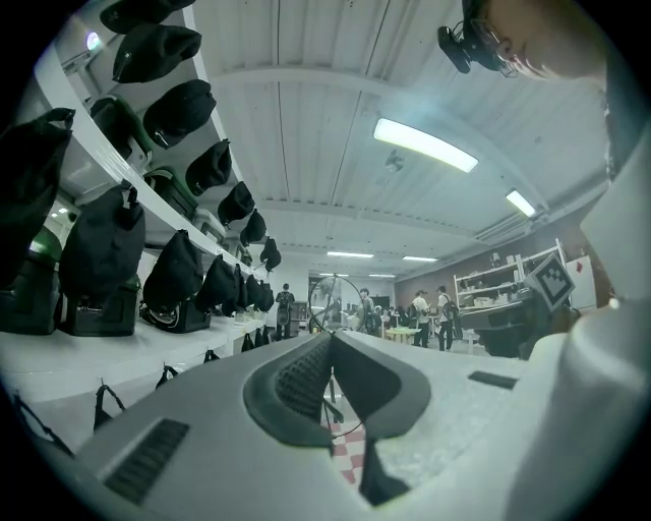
the depth at the point at (442, 209) in m? A rough figure will do.
Answer: 2.4 meters
How far away from the viewer does the point at (324, 238) sit in m? A rough figure will do.
Answer: 3.9 meters
What depth would a depth sensor at the camera report for the point at (320, 249) in m? A rough figure will do.
Answer: 4.3 meters
What is the distance between the camera and the point at (441, 226) in m? A rough figure will do.
Answer: 2.8 meters
Report the depth difference of the point at (312, 248) with respect to the point at (337, 130). [m] A rough figure will do.
Answer: 3.0 meters
Can you estimate how far the point at (320, 249) is from the point at (324, 238) in m? A rough figure will do.
Answer: 0.6 meters
How far does the point at (312, 172) lie from the point of view of this shot in m? A rough figure will do.
Answer: 1.9 meters
